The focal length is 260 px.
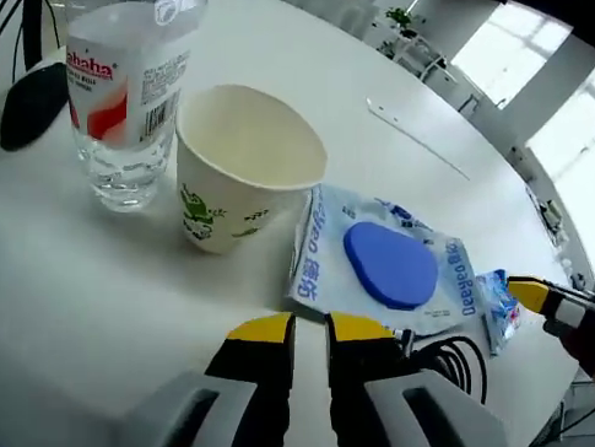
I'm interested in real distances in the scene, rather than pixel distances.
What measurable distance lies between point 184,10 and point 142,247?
0.412 feet

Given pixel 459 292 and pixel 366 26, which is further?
pixel 366 26

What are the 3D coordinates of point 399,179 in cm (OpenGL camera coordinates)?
(12.7, 5.3, -30.3)

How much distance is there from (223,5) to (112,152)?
55.0cm

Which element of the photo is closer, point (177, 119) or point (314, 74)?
point (177, 119)

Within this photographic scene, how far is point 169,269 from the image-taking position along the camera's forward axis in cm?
13.7

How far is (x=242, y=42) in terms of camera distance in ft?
1.066

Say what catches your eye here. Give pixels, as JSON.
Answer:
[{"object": "clear water bottle", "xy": [130, 92]}, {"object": "coiled black cable", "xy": [450, 356]}, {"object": "empty paper cup", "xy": [242, 172]}]

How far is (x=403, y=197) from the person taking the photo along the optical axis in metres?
0.286

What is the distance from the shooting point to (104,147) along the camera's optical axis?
0.087m

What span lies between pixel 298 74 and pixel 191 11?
0.309m

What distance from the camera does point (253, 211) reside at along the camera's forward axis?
0.111 metres

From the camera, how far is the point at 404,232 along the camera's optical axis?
24.5 cm

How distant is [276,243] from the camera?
18.0cm

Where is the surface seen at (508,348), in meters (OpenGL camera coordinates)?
(0.287, -0.184, -0.239)

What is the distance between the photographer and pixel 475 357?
0.668 ft

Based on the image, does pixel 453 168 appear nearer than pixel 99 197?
No

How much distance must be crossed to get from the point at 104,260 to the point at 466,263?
12.34 inches
